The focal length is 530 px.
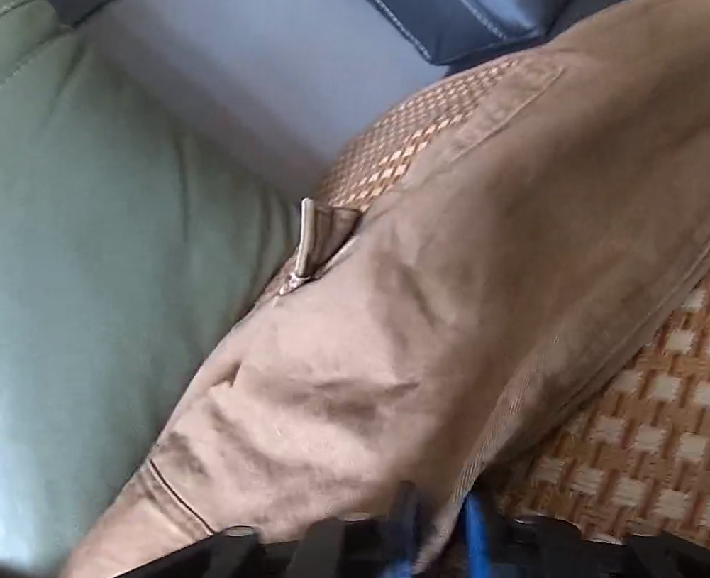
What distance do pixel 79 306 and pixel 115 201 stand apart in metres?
0.075

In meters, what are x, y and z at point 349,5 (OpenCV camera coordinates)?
(-0.018, -0.327, 0.545)

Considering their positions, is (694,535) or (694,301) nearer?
(694,535)

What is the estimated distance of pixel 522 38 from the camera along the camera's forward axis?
45.8cm

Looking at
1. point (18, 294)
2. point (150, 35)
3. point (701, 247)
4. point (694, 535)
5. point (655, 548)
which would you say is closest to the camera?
point (655, 548)

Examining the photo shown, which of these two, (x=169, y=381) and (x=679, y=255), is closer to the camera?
(x=679, y=255)

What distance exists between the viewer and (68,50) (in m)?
0.348

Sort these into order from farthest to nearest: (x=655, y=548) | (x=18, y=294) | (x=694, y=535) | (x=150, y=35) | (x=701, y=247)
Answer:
(x=150, y=35)
(x=18, y=294)
(x=701, y=247)
(x=694, y=535)
(x=655, y=548)

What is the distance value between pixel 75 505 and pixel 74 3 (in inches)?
17.78

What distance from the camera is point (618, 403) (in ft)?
0.470

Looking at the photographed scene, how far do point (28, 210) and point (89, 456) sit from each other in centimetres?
16.4

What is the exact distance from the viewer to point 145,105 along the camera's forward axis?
1.242 feet

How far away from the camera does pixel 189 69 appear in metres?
0.469

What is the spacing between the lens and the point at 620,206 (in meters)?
0.148

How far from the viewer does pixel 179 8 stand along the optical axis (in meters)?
0.468

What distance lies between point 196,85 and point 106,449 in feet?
1.110

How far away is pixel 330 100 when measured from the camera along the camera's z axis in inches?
20.87

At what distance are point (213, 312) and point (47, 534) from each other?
0.192 meters

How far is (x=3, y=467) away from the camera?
10.57 inches

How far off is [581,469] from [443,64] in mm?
498

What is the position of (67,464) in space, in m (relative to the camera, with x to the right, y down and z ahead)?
(-0.190, 0.103, 0.290)

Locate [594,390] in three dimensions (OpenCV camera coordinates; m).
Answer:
(0.075, 0.031, 0.151)

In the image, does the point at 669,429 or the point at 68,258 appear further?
the point at 68,258
